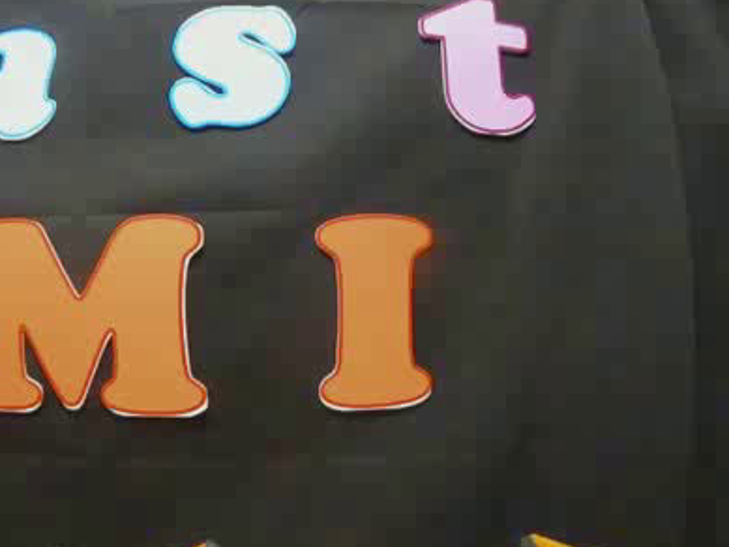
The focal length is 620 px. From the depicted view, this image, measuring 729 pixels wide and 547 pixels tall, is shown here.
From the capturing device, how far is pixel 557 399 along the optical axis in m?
0.817

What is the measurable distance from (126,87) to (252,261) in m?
0.346

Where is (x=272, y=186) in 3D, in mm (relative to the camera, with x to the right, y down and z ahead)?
(-123, -134, 793)

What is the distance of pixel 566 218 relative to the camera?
85.2cm

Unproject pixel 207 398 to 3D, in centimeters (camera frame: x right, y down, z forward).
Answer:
(-20.7, 18.5, 75.1)

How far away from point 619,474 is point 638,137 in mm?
608

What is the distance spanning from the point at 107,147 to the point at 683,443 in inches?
39.50

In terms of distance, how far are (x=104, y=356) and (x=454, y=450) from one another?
1.642ft

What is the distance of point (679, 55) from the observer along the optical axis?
897 millimetres

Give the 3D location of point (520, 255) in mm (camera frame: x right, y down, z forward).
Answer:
(223, -29, 837)

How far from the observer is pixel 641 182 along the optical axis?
34.40 inches

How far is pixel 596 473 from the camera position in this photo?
80.8cm

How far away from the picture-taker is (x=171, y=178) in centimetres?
77.2

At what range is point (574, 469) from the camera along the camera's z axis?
0.807m

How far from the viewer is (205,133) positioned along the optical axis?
78.7 cm

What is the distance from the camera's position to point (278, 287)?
0.781 meters

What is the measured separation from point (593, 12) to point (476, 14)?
23.0 cm

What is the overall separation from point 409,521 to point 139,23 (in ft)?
3.022
